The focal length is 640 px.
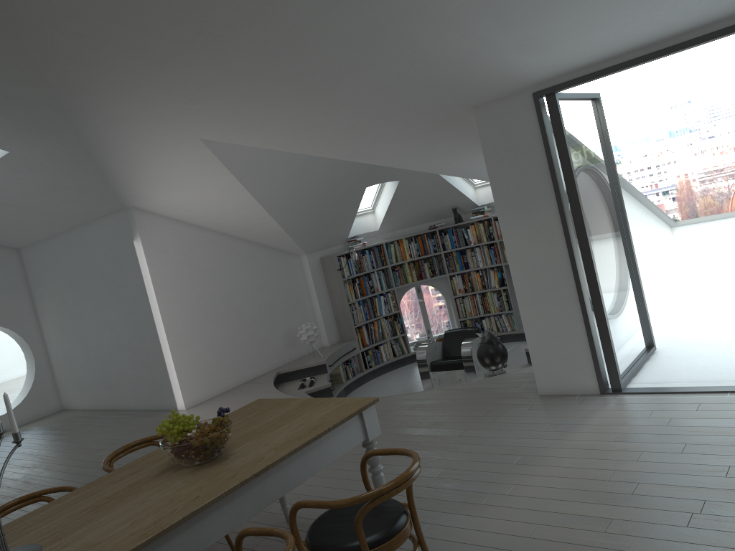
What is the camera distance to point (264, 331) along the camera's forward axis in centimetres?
912

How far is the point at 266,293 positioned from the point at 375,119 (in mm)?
4454

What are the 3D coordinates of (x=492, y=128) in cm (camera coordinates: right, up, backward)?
(101, 103, -513)

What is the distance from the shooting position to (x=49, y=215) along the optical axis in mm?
8235

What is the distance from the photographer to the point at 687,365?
517 centimetres

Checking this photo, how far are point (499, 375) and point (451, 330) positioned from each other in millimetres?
2640

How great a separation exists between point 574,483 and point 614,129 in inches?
776

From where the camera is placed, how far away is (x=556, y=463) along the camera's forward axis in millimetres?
3988

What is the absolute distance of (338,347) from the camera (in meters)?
9.60

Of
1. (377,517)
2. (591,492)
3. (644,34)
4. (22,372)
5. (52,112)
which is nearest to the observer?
(377,517)

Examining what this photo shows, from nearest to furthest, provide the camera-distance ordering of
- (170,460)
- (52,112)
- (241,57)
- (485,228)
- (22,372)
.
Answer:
(170,460)
(241,57)
(52,112)
(485,228)
(22,372)

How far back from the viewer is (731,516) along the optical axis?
2999mm

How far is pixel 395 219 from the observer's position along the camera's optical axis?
34.3 feet

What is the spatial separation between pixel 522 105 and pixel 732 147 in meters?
17.5

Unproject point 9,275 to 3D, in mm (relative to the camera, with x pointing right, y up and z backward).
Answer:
(-5493, -299, -9768)

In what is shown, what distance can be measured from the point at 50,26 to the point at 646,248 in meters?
6.21

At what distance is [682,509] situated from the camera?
315 centimetres

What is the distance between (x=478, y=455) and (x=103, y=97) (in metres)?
4.04

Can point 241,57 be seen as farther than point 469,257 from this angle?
No

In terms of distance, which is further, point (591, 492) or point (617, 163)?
point (617, 163)

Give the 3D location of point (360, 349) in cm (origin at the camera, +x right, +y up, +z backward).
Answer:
(-11, -145, -998)

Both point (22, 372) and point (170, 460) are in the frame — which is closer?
point (170, 460)

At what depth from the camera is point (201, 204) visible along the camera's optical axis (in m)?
7.66
